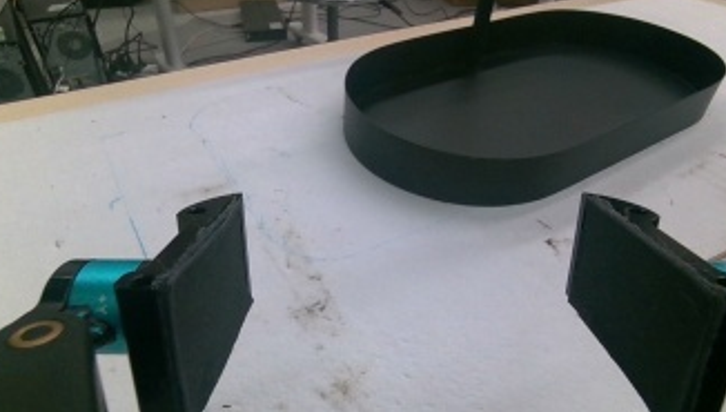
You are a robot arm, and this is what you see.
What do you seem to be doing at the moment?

I seem to be holding my gripper open near a tray, with nothing grasped.

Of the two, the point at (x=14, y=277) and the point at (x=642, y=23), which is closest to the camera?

point at (x=14, y=277)

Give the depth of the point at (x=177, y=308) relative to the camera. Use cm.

7.1

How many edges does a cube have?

12 edges

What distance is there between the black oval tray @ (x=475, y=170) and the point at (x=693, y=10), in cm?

48.1

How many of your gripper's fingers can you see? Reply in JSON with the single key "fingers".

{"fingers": 2}

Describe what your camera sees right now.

Two black gripper fingers are held open over a smudged white surface with a black, round-ended tray on it, and there are cables and computer equipment in the background.

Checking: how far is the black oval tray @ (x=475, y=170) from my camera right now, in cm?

23.9

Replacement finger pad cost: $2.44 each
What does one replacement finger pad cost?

$2.44

